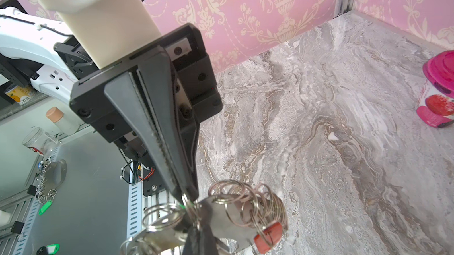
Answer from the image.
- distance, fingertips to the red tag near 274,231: 48 mm
